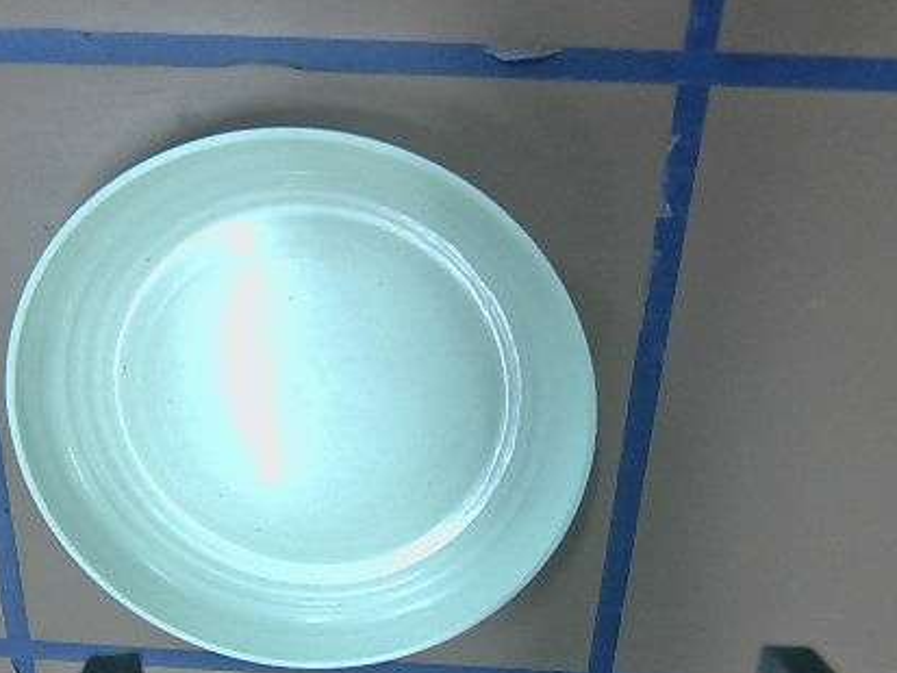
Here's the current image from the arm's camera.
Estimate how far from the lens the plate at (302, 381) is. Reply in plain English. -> The plate at (302, 381) lies at roughly 352 mm from the camera.
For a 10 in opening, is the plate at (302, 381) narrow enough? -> yes
